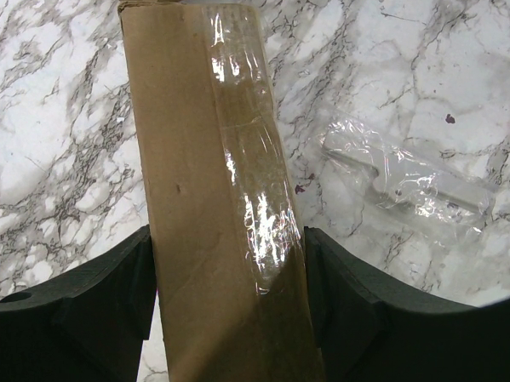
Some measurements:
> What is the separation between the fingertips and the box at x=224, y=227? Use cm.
approximately 1.6 centimeters
